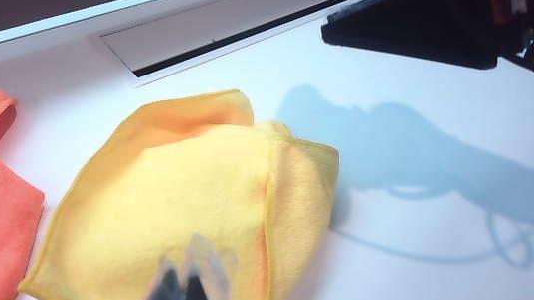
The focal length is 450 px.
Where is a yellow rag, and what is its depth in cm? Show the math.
Pixel: (188, 168)
Opposite edges: (84, 165), (293, 282)
Span in the image = √((293 - 84)² + (282 - 165)²) = 240 px
Physical span ≈ 17.1 cm
Depth = focal length · physical span / span in the image = 450 · 17.1 / 240 = 32.1 cm
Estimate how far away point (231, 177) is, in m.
0.337
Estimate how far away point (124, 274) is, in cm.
29.2
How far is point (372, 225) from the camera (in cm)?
40.2
